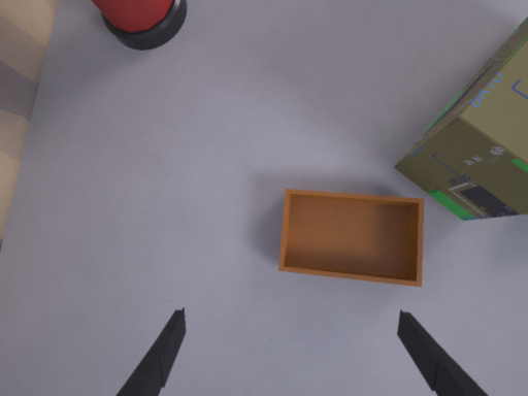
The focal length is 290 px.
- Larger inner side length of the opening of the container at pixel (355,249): 10.4 cm
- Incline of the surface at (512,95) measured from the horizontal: 0°
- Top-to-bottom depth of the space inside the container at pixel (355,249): 2.0 cm
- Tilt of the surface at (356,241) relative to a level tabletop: 0°
